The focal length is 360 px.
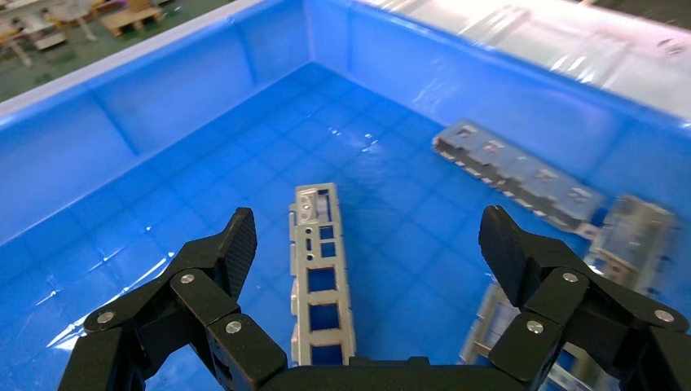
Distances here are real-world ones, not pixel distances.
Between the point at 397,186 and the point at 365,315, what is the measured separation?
0.106 m

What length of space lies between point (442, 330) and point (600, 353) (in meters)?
0.112

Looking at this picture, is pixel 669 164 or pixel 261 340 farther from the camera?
pixel 669 164

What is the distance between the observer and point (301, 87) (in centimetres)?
35.9

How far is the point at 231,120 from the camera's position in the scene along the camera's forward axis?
33.0 centimetres

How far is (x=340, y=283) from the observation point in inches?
7.76

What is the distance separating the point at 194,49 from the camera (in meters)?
0.279

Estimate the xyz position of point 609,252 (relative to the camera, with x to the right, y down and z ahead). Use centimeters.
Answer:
(15.8, 3.2, 21.1)

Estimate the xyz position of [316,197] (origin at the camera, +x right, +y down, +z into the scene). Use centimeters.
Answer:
(-2.0, -0.2, 24.4)

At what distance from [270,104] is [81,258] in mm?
199

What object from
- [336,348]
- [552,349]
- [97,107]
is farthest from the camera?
[97,107]

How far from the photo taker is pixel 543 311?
0.089m

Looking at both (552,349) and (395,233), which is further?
(395,233)

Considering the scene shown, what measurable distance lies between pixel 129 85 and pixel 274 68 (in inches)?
5.46

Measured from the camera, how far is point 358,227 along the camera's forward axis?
255 millimetres

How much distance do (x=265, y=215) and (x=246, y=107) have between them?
5.20 inches

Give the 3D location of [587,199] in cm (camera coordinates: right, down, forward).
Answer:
(16.8, 0.0, 24.4)

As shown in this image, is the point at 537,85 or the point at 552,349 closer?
the point at 552,349

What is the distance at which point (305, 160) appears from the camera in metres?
0.297

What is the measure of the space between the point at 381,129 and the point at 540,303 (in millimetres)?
243

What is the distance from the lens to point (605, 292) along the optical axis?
101mm

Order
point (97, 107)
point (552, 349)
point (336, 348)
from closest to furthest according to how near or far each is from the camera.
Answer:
point (552, 349) < point (336, 348) < point (97, 107)

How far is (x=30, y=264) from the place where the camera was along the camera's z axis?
24.3cm
